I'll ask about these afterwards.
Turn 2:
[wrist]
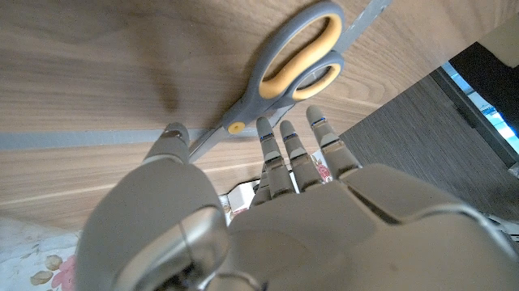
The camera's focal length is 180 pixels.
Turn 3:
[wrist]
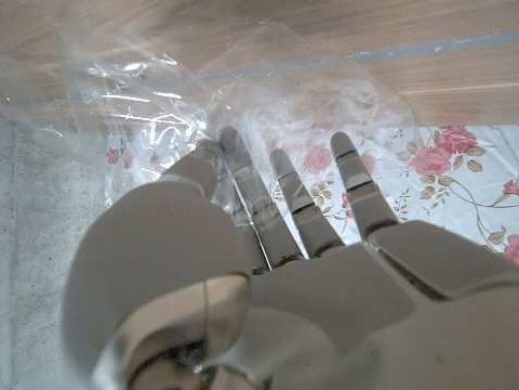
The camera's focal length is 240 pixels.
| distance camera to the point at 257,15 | 19.1 cm |
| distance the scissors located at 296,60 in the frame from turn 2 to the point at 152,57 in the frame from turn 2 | 9.0 cm |
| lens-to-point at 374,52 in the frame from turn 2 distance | 17.1 cm |
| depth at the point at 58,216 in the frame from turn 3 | 80.0 cm |
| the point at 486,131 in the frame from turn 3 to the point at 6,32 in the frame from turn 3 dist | 66.6 cm |
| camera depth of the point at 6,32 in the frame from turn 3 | 24.0 cm |
